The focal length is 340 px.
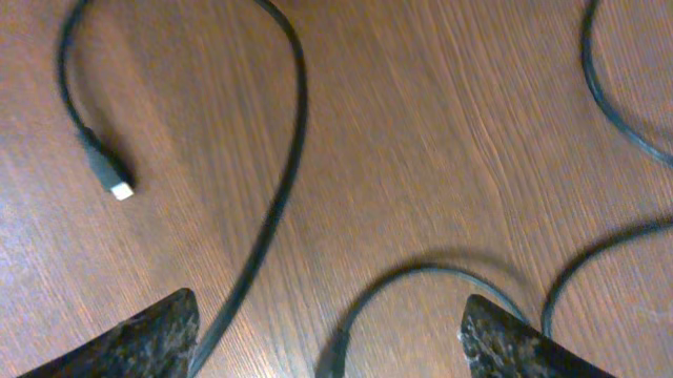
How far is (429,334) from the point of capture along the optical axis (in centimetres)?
22.6

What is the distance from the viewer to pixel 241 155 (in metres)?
0.21

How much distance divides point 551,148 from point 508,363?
194 mm

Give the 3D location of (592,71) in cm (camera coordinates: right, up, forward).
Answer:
(16.7, 7.7, 22.2)

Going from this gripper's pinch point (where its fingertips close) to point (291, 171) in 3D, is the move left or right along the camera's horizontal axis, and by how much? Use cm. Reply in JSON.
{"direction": "left", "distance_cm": 2.9}

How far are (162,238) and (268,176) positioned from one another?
0.256 feet

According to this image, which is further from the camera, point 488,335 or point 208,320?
point 208,320

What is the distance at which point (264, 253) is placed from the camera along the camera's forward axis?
0.717 ft

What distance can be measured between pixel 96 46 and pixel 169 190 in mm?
99

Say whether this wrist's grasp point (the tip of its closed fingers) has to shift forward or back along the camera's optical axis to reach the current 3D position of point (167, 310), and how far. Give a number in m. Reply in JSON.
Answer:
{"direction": "back", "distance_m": 0.018}

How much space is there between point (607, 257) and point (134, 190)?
0.31 metres

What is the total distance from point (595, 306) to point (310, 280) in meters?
0.20

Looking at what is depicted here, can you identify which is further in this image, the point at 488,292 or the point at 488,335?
the point at 488,292

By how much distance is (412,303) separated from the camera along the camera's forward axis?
22.5 centimetres

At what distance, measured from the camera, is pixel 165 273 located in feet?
0.71

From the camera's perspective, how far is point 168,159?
213mm

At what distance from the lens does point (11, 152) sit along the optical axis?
20.9 centimetres

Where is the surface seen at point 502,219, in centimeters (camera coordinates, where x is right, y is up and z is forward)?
(10.8, -2.0, 22.5)

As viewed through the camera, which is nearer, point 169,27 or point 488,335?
point 488,335

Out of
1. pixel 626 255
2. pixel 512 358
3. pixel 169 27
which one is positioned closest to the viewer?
pixel 512 358

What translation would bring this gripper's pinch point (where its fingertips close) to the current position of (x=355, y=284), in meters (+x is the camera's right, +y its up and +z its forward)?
(0.012, -0.028, 0.127)

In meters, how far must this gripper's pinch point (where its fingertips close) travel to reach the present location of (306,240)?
0.13

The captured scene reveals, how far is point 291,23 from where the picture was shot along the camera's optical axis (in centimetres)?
21.2

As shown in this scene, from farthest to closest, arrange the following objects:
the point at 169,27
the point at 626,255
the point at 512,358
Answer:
the point at 626,255
the point at 169,27
the point at 512,358

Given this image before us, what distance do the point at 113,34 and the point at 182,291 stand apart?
19.8 cm

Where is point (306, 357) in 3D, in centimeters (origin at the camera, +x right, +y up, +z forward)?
(-2.1, -11.0, 22.3)

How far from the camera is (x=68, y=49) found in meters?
0.21
